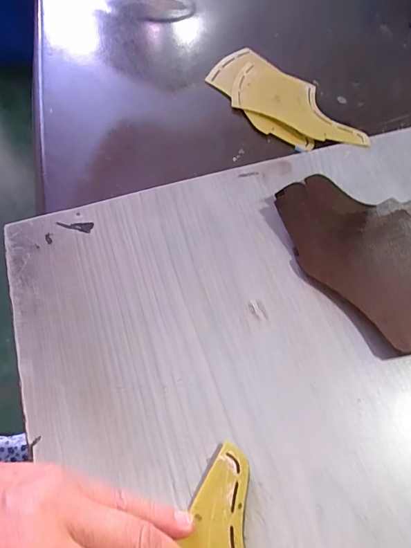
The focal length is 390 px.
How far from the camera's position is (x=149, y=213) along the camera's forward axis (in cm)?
29.4

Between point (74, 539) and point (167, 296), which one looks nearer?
point (74, 539)

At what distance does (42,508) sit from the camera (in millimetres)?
161

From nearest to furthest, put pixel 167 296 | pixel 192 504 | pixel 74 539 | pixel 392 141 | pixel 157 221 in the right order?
1. pixel 74 539
2. pixel 192 504
3. pixel 167 296
4. pixel 157 221
5. pixel 392 141

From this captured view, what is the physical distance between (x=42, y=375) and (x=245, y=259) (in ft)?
0.496

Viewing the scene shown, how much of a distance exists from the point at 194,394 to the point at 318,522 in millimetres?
93

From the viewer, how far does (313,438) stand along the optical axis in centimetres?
22.4

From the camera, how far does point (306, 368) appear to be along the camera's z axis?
0.795 feet

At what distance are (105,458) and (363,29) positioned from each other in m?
0.508

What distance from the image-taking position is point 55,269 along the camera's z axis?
0.267 m

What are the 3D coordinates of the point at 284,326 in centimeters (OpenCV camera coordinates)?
(5.1, 3.4, 25.5)

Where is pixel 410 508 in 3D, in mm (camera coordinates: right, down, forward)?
(110, 126, 210)

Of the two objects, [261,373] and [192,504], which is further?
[261,373]

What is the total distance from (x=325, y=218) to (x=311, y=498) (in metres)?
0.183

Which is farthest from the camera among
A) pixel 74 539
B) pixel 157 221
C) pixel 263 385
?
pixel 157 221

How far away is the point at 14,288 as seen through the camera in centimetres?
25.8

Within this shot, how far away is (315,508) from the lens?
0.208m

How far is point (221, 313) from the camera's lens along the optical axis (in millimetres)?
260

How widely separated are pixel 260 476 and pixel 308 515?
3.1 cm

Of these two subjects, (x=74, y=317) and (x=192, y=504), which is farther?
(x=74, y=317)

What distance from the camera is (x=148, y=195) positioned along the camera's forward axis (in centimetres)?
30.2

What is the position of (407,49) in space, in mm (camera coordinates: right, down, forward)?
(226, -250, 435)

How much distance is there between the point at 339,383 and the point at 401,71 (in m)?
0.354
